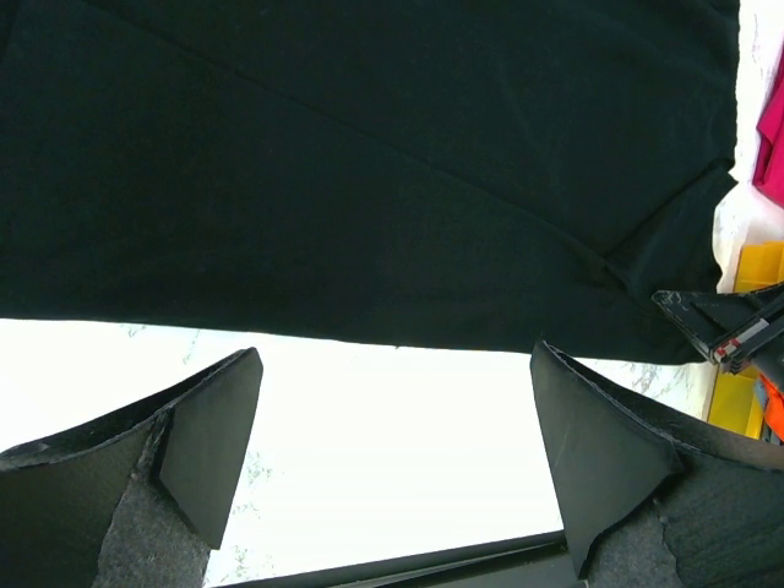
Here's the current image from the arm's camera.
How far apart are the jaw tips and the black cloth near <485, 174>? 250 millimetres from the fingertips.
